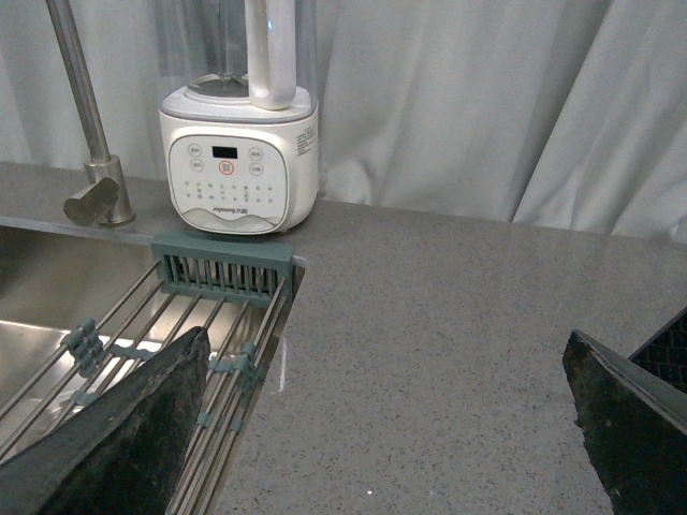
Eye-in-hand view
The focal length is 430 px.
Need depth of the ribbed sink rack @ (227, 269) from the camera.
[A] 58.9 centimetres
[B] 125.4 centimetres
A
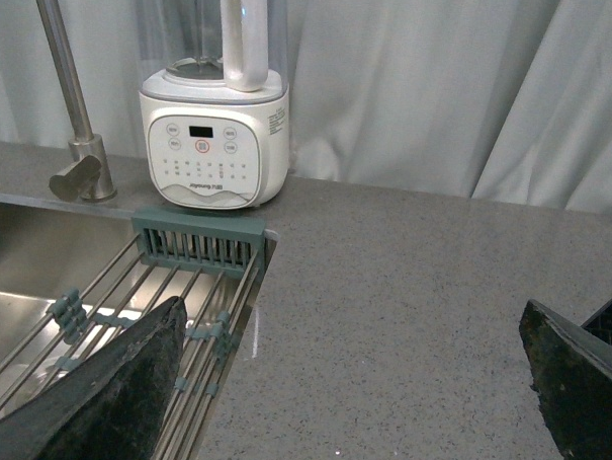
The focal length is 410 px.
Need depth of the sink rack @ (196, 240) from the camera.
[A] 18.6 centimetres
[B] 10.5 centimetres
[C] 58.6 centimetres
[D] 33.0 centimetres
C
